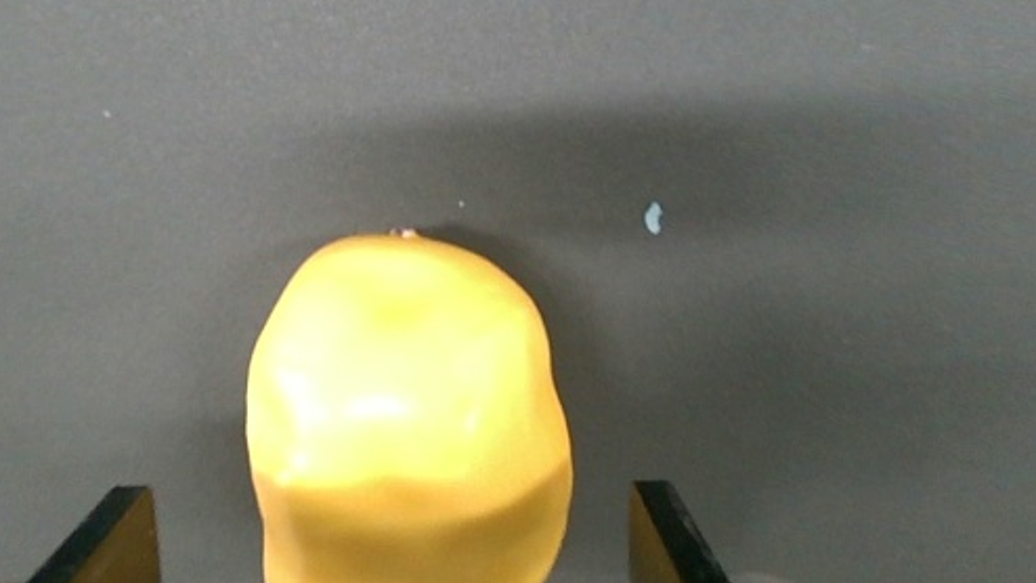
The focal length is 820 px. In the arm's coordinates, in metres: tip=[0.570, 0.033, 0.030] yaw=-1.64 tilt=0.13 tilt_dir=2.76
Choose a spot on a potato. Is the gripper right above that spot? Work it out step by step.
Potato: pixel (409, 451)
Where the gripper would land: (395, 536)
Gap right in the picture ≈ 0.005 m
Gap up in the picture ≈ 0.026 m
Picture right, in the arm's axes = (cos(yaw), sin(yaw)) = (cos(-1.64), sin(-1.64)) = (-0.069, -0.998)
Picture up, in the arm's axes = (-sin(yaw), cos(yaw)) = (0.998, -0.069)
Move = gap right * picture right + gap up * picture up = 0.005 * (-0.069, -0.998) + 0.026 * (0.998, -0.069) = (0.026, -0.007) m
Target = tip + move = (0.570, 0.033) + (0.026, -0.007) = (0.596, 0.026) m
Distance to move = sqrt(0.026^2 + (-0.007)^2) = 0.027 m
Lined up (within 0.02 m)? 0.027 >= 0.02, so no
